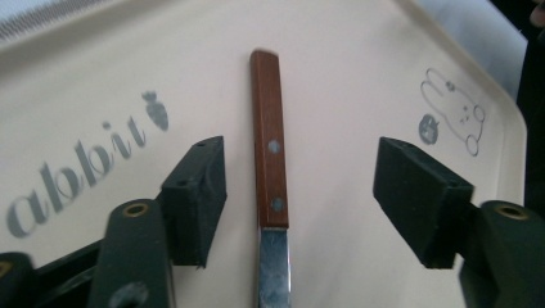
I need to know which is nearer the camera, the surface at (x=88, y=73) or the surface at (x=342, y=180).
The surface at (x=88, y=73).

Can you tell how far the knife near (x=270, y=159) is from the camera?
0.134 m.

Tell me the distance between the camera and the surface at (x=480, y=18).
0.350 m.

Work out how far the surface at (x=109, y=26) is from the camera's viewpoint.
0.130 m.

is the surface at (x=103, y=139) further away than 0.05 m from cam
Yes.

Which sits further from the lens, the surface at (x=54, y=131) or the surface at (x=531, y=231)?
The surface at (x=54, y=131).

